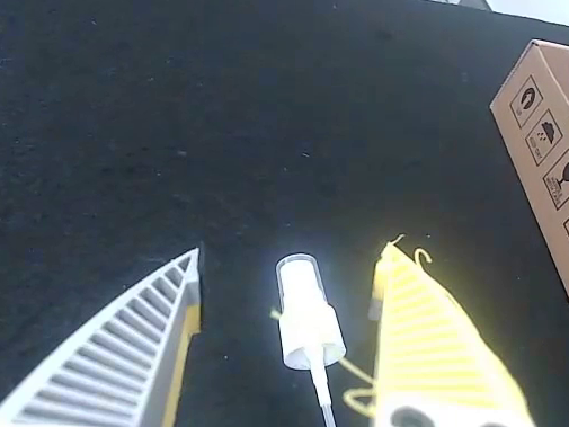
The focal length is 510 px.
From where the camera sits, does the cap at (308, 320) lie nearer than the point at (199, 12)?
Yes
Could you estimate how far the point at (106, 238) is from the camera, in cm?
It's roughly 22.2 cm from the lens.
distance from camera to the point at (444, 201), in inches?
It's about 11.2 in away.
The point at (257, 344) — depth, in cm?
Estimated at 20.7 cm.
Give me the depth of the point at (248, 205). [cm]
It's 25.2 cm away.
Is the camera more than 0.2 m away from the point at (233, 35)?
Yes
